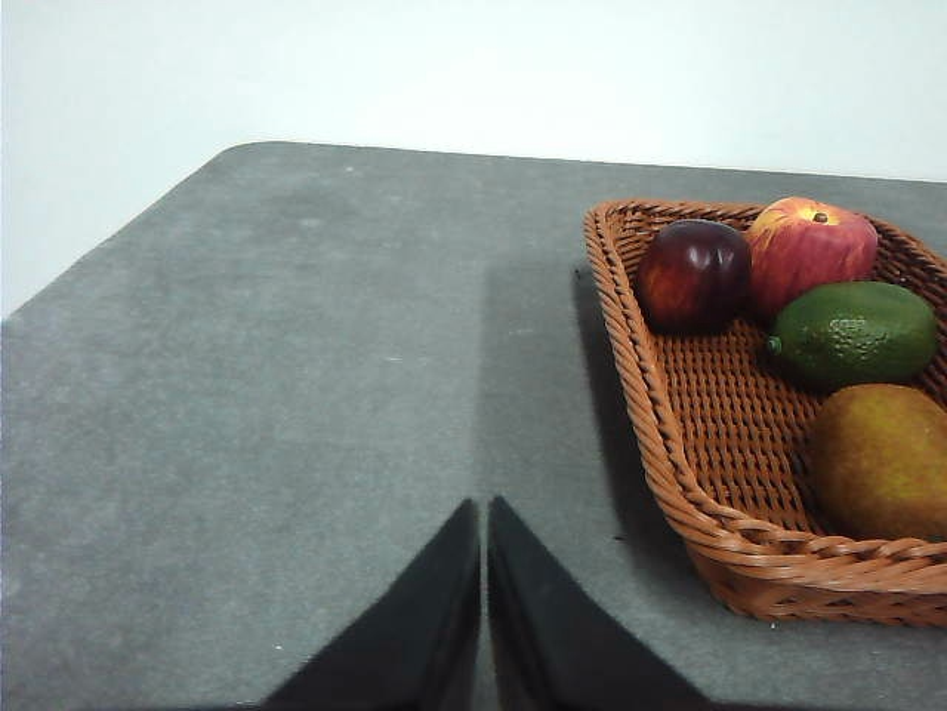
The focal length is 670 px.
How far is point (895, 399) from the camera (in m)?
0.261
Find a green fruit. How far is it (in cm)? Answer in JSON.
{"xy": [855, 335], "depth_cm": 31.8}
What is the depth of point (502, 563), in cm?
9.8
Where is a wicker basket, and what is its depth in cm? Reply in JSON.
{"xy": [771, 445], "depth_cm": 30.9}
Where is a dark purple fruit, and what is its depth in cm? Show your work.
Location: (693, 276)
Endpoints: (693, 219), (693, 334)
Size in pixels = 334 - 219 = 115 px
Actual size ≈ 6.3 cm
Depth = focal length × actual size / size in pixels = 670 × 6.3 / 115 = 36.7 cm
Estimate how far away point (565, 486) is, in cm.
29.3
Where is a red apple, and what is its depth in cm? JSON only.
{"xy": [811, 248], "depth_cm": 35.7}
